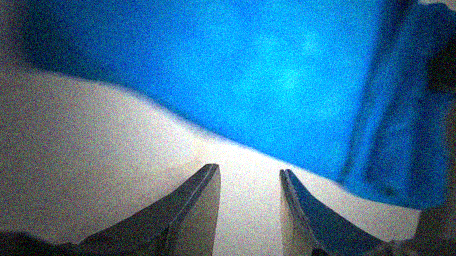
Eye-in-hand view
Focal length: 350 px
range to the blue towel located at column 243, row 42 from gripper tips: 6.2 centimeters
